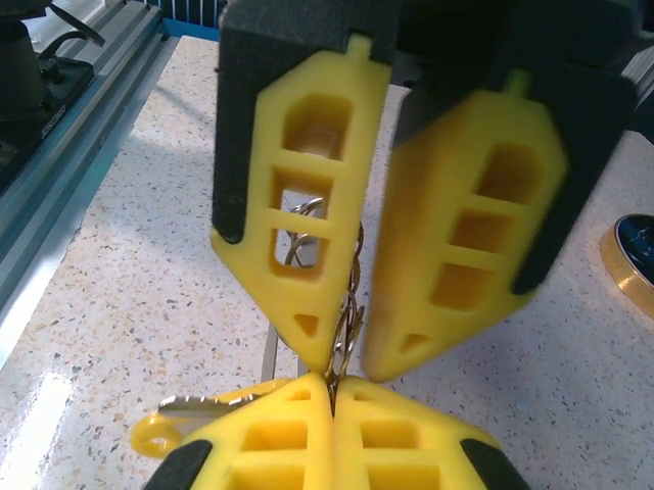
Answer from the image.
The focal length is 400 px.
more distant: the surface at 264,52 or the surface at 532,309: the surface at 532,309
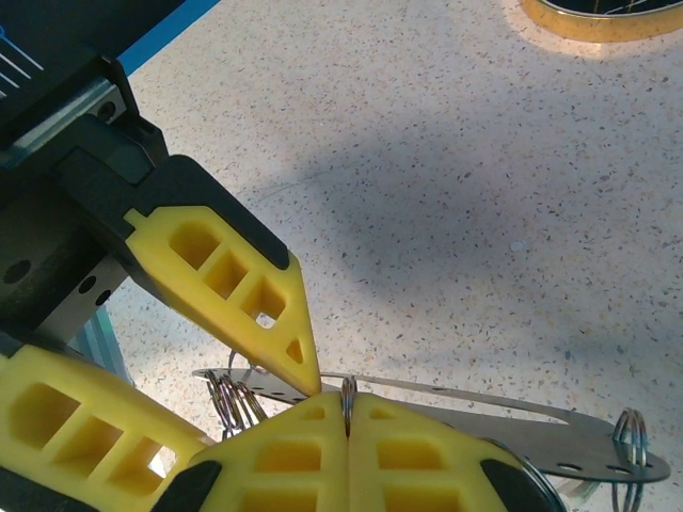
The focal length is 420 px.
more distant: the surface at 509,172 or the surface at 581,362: the surface at 509,172
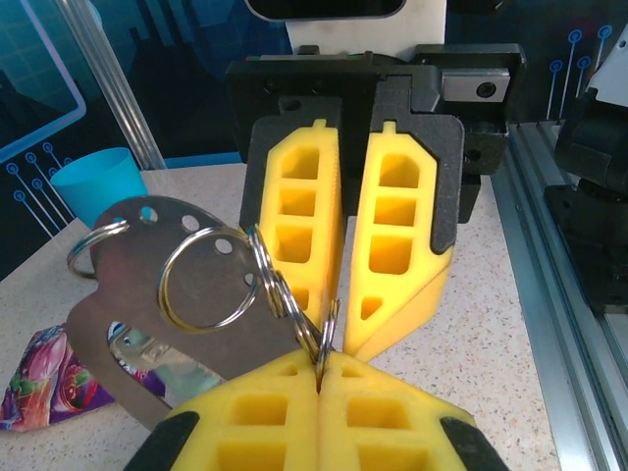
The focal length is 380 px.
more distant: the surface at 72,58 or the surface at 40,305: the surface at 72,58
